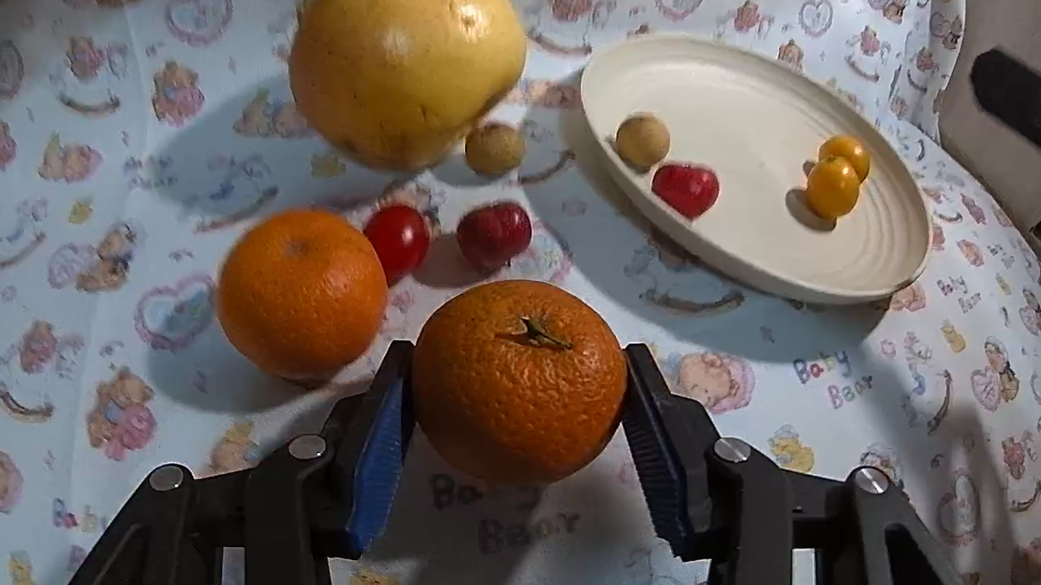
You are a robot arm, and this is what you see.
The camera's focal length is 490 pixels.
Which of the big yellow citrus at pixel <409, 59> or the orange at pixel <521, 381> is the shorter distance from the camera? Looks like the orange.
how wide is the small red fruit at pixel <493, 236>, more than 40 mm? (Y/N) N
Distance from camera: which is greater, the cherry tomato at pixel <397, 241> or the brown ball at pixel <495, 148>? The brown ball is more distant.
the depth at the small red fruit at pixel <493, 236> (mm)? Roughly 163 mm.
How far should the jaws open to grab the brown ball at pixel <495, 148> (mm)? Something like 25 mm.
